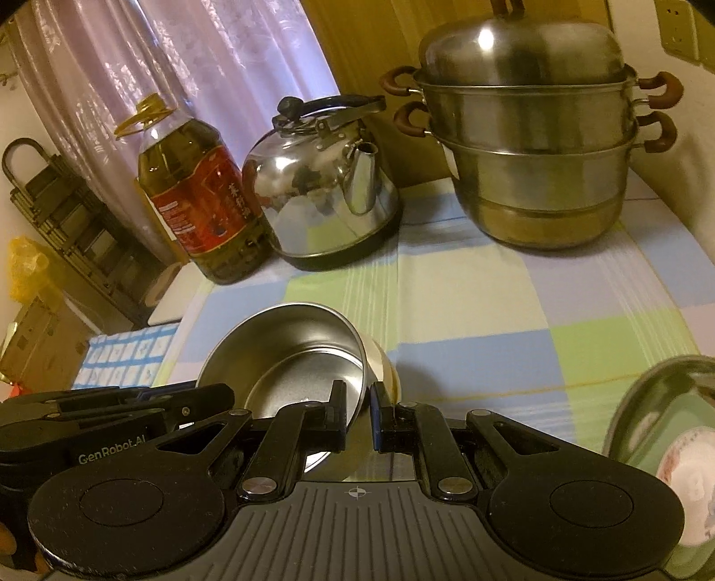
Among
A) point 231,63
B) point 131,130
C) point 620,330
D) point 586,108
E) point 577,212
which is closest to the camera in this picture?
point 586,108

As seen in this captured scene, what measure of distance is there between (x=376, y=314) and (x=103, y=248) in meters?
2.138

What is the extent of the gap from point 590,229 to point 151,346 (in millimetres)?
1264

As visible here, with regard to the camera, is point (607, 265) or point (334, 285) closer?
point (607, 265)

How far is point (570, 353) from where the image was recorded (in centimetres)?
28.1

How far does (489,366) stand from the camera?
31.0cm

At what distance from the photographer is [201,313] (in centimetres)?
54.5

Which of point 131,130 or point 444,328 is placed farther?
point 131,130

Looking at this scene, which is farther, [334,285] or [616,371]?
[334,285]

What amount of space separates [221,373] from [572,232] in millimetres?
384

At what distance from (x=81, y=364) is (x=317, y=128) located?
1.574m

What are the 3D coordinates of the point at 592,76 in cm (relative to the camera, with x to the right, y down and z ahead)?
(22.8, -22.1, 19.7)

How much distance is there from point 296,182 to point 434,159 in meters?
0.271

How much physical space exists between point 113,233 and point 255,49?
60.04 inches

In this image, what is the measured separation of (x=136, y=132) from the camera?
1.294 feet

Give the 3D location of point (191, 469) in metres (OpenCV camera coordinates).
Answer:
(-0.034, 0.034, 0.057)

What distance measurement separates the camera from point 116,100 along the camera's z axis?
43.79 inches

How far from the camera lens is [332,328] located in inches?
7.52

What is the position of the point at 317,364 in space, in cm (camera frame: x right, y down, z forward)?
(-2.2, 3.5, 20.0)

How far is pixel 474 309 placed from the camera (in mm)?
363

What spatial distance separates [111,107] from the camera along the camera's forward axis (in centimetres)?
113.1

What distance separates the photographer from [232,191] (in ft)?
1.600

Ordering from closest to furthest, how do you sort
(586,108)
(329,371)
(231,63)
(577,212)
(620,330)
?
(329,371) → (586,108) → (620,330) → (577,212) → (231,63)
